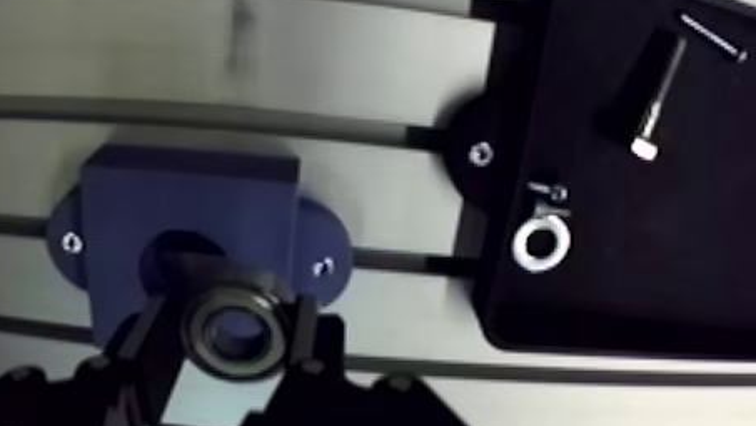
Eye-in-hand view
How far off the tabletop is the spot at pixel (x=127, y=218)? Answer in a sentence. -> It's 25 mm up.
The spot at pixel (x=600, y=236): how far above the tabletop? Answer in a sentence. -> Its height is 0 mm.
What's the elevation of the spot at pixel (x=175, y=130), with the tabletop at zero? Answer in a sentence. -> Its height is 0 mm.
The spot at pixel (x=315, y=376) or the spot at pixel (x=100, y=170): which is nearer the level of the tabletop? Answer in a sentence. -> It's the spot at pixel (x=100, y=170).
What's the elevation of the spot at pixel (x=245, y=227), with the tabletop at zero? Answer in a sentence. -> It's 25 mm up.
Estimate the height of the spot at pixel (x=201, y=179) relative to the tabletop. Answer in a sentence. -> Its height is 23 mm.
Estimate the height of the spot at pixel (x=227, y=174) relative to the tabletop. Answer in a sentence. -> It's 20 mm up.
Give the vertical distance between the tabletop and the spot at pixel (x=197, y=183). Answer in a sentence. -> It's 24 mm up.
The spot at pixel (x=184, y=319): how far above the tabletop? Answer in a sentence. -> It's 71 mm up.
